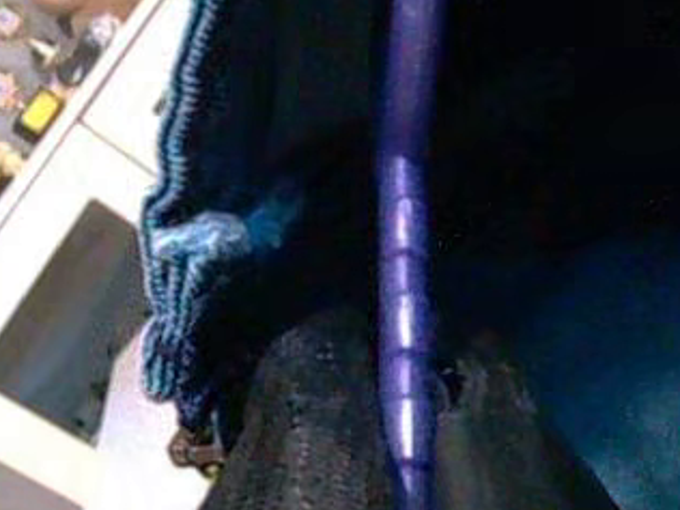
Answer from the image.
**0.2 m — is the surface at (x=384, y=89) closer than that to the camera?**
yes

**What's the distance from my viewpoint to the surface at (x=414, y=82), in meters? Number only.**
0.086

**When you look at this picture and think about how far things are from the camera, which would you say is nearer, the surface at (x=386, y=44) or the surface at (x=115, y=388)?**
surface at (x=386, y=44)

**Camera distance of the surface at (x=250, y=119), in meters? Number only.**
0.090

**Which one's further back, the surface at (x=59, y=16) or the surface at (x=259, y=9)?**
surface at (x=59, y=16)

